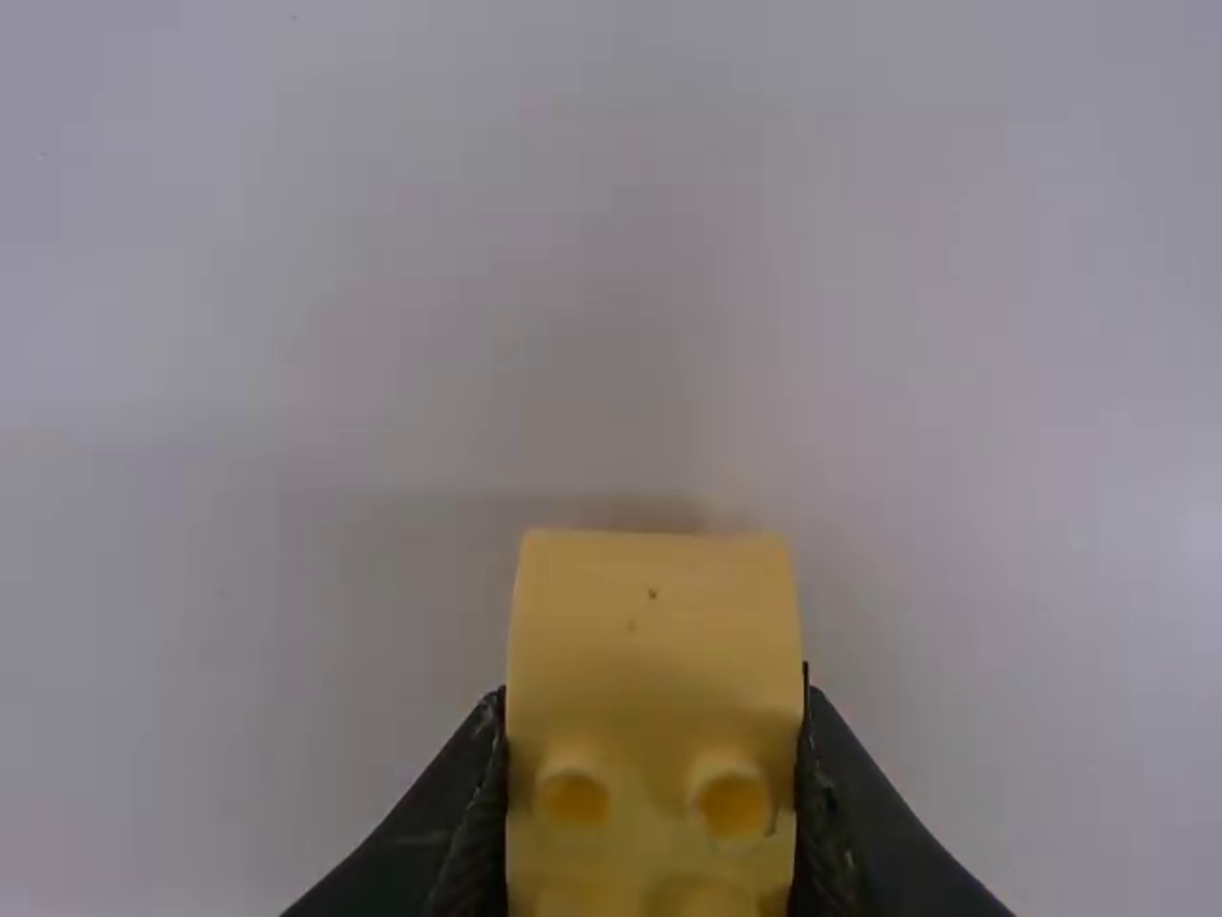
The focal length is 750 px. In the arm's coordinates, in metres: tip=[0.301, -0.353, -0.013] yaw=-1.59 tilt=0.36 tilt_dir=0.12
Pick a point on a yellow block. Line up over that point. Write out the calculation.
Yellow block: at (653, 658)
Spot straight below the gripper: (631, 736)
Gap right in the picture ≈ 0.003 m
Gap up in the picture ≈ 0.014 m
Picture right, in the arm's axes = (cos(yaw), sin(yaw)) = (cos(-1.59), sin(-1.59)) = (-0.019, -1.000)
Picture up, in the arm's axes = (-sin(yaw), cos(yaw)) = (1.000, -0.019)
Move = gap right * picture right + gap up * picture up = 0.003 * (-0.019, -1.000) + 0.014 * (1.000, -0.019) = (0.014, -0.003) m
Target = tip + move = (0.301, -0.353) + (0.014, -0.003) = (0.315, -0.356) m
Length of the move = sqrt(0.014^2 + (-0.003)^2) = 0.014 m
Lined up to begin with (within 0.02 m)? 0.014 < 0.02, so yes
